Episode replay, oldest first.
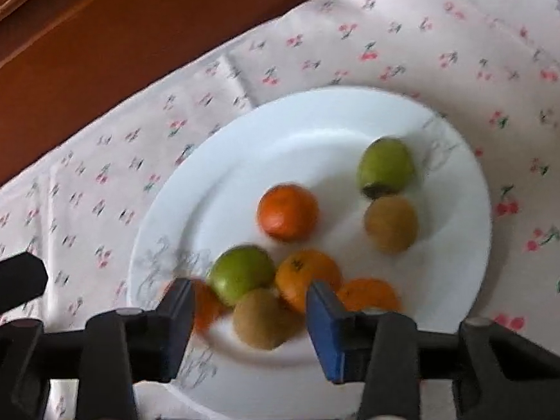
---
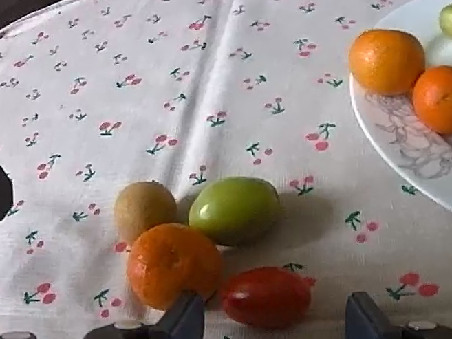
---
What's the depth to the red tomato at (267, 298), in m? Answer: 0.164
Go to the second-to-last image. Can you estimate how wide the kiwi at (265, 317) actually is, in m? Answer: 0.029
